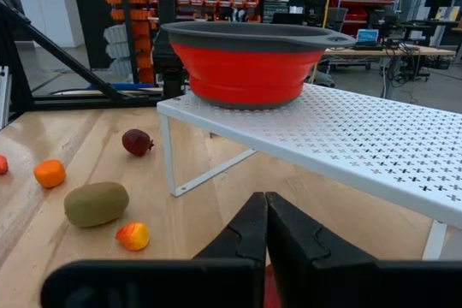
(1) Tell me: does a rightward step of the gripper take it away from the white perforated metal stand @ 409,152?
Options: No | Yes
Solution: No
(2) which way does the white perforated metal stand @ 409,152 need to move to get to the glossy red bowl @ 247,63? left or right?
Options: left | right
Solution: left
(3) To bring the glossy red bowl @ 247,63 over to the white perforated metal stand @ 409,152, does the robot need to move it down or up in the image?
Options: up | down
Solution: down
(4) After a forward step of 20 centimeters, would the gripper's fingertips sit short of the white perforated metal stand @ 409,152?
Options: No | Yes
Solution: No
